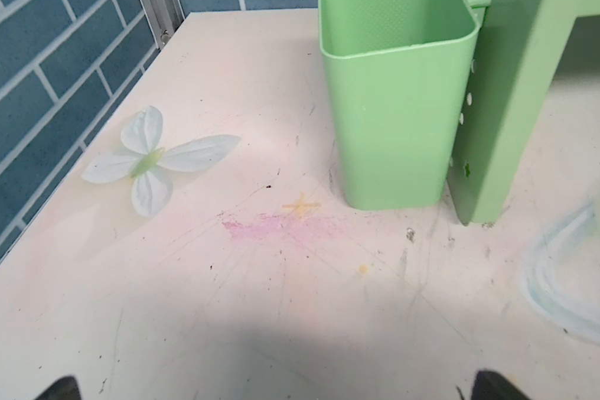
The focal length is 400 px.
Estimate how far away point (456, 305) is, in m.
0.190
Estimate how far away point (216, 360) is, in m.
0.192
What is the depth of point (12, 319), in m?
0.227
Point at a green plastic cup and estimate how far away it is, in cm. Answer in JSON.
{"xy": [402, 122], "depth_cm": 18.2}
